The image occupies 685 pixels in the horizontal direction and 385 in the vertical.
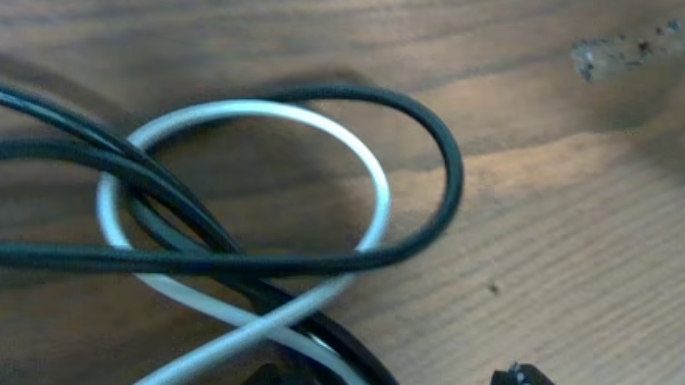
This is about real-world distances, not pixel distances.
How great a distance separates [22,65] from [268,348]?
92mm

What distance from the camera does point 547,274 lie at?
0.161m

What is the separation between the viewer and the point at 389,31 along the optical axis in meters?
0.167

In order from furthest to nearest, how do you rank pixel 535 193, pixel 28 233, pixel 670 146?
pixel 670 146
pixel 535 193
pixel 28 233

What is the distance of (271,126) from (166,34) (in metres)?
0.037

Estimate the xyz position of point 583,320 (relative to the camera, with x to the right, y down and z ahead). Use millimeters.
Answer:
(81, 43, 160)

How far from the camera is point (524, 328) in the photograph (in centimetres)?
15.3

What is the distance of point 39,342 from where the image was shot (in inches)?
4.62

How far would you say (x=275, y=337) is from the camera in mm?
124

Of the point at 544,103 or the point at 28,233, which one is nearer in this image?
the point at 28,233

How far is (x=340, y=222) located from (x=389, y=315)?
0.030 metres

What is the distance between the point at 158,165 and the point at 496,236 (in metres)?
0.101

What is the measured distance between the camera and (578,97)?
186 millimetres

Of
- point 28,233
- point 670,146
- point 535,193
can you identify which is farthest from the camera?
point 670,146

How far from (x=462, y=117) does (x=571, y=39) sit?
6.6 cm

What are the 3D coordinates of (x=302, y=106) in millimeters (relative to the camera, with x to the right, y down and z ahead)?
(-11, -25, 151)

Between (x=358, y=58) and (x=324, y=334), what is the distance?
0.085 m

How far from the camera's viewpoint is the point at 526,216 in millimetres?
164

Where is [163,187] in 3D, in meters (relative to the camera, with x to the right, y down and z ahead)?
(-0.042, -0.001, 0.126)

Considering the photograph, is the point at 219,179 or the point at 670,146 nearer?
the point at 219,179

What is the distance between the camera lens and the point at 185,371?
0.122 m

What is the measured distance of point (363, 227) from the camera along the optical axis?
14.7cm

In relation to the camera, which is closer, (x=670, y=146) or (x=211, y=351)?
(x=211, y=351)
